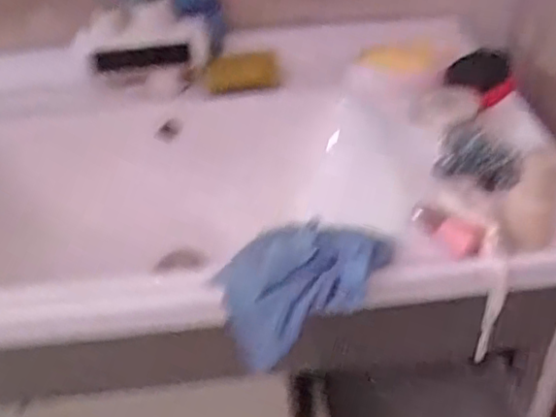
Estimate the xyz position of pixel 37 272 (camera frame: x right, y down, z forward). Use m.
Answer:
(-0.281, 0.074, 0.733)

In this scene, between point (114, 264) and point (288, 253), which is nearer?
point (288, 253)

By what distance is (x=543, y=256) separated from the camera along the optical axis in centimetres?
51.1

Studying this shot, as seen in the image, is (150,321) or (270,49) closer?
(150,321)

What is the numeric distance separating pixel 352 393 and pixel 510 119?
14.45 inches

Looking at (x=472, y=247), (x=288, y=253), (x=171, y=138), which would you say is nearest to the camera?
(x=288, y=253)

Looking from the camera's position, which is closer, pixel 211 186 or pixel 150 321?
pixel 150 321

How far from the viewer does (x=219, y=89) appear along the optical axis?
2.612ft

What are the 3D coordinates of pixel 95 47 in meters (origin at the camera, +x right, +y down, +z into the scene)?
(-0.207, -0.183, 0.711)

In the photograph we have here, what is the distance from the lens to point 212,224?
792 millimetres

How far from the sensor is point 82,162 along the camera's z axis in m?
0.77

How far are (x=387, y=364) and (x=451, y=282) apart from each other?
0.899ft

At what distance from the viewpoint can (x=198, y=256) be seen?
72.9 centimetres

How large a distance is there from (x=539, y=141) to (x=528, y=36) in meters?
0.37

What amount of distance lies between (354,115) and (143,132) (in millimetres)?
257

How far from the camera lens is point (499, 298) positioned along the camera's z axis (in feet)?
1.71

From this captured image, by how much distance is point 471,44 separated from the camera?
784 mm

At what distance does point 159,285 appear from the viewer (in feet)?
1.73

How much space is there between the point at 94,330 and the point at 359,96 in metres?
0.39

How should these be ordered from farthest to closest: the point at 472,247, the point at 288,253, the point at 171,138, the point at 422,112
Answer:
the point at 171,138, the point at 422,112, the point at 472,247, the point at 288,253

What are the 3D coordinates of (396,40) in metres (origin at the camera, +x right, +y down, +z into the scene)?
(0.147, -0.210, 0.779)

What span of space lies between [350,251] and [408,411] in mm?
370

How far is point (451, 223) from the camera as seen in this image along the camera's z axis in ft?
1.77
